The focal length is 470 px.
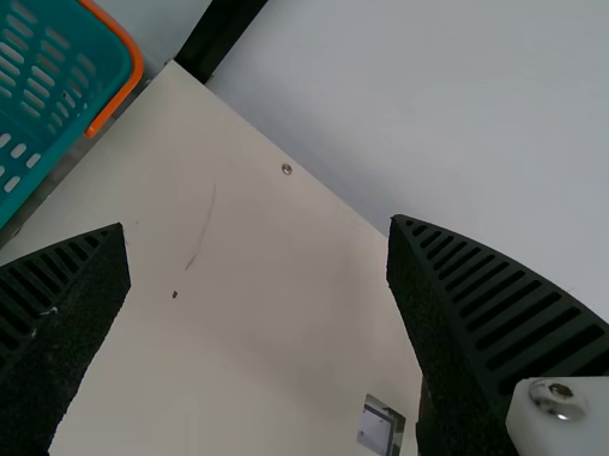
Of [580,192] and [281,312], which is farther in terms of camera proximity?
[580,192]

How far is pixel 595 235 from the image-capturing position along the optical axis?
0.57 metres

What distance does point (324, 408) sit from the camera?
1.509 feet

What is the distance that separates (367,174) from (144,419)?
0.39 m

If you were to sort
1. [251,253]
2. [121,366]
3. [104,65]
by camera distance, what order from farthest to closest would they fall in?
[251,253] → [104,65] → [121,366]

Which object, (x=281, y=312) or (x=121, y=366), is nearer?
(x=121, y=366)

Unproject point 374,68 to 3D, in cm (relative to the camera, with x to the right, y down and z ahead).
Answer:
(7.4, -16.8, 49.7)

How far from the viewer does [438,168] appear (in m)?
0.57

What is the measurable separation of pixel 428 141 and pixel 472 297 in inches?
19.01

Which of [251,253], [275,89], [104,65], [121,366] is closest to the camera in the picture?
[121,366]

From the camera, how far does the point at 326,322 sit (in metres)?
0.50

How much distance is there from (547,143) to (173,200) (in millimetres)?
393

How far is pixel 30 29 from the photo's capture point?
423 mm

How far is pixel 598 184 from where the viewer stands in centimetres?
52.2

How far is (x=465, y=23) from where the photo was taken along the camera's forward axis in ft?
1.44

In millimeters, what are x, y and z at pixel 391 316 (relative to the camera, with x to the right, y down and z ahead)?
(104, 107, 565)

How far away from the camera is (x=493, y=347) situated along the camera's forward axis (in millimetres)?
76

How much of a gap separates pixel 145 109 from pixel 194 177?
82 millimetres

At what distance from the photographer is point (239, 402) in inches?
16.06

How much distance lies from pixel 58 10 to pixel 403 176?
0.41 m

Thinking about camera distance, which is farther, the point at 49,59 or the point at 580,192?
the point at 580,192

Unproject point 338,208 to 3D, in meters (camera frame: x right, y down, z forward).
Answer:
(0.042, -0.024, 0.579)
